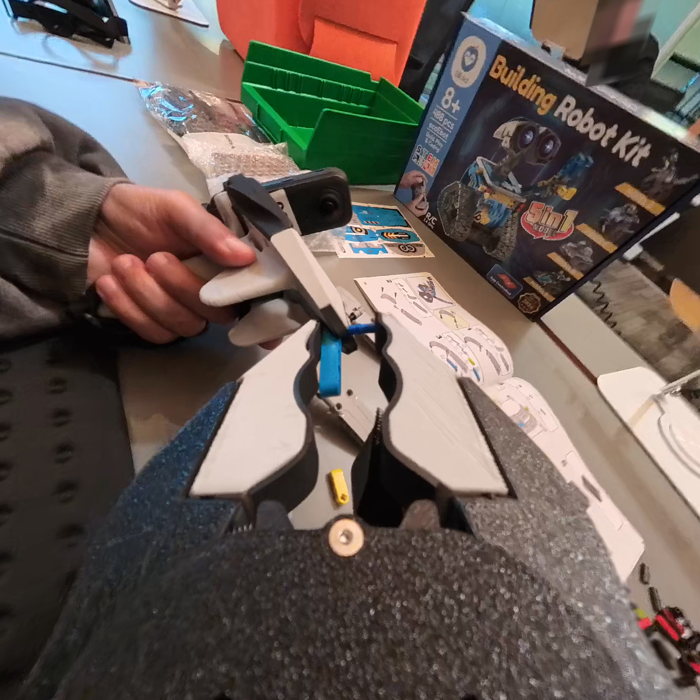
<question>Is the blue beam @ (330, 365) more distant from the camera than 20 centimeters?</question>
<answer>no</answer>
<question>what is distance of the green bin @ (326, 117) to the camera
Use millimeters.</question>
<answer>375 millimeters</answer>
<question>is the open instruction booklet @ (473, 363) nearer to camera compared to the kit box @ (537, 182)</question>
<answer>yes</answer>
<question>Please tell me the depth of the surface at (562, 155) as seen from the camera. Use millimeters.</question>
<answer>332 millimeters</answer>
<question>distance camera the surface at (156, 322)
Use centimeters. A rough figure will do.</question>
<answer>19 centimeters</answer>
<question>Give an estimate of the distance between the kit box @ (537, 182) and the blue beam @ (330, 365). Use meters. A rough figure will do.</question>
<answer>0.39 meters</answer>
